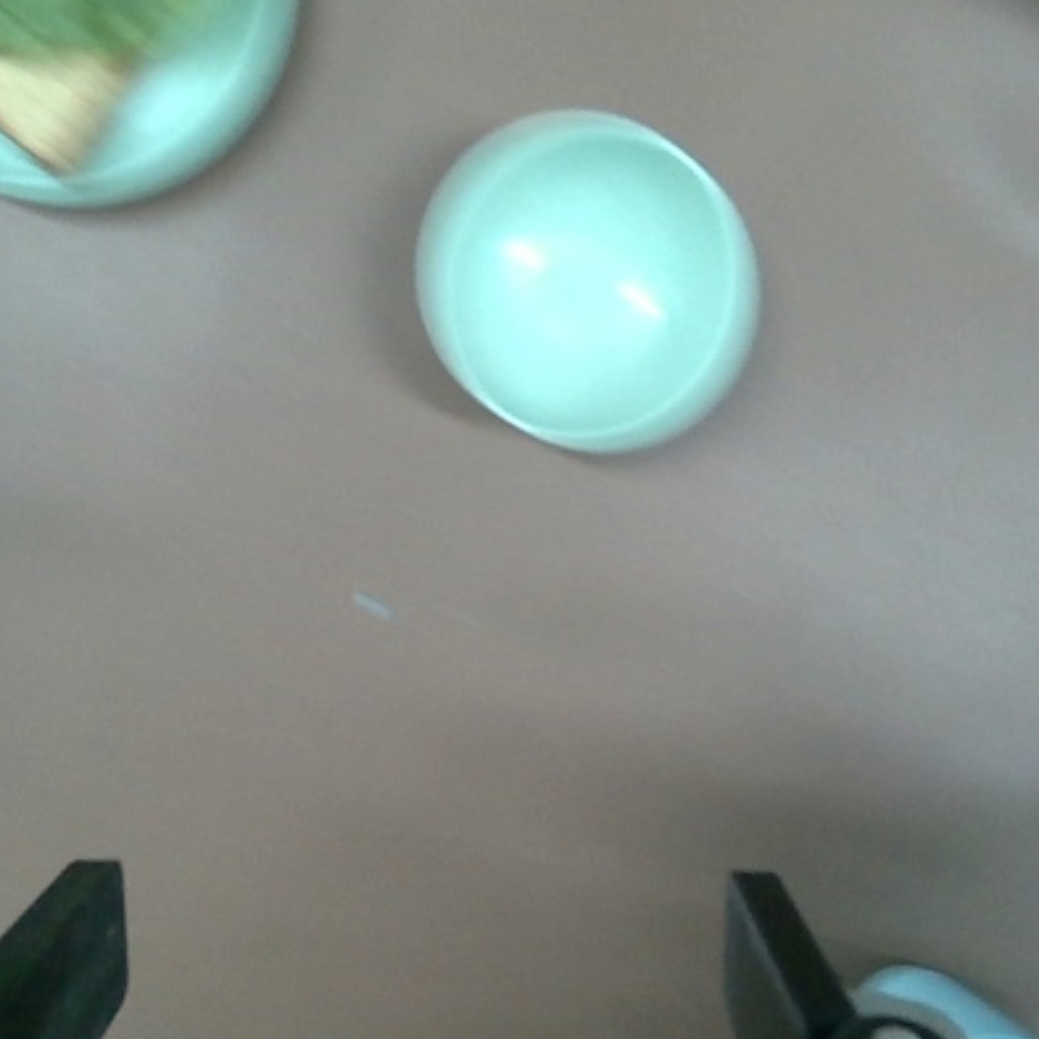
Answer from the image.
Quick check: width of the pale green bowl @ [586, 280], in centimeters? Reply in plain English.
The width of the pale green bowl @ [586, 280] is 16.1 cm.
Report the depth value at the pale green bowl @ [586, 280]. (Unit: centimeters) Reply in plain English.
The camera sees the pale green bowl @ [586, 280] at a depth of 47.4 cm.
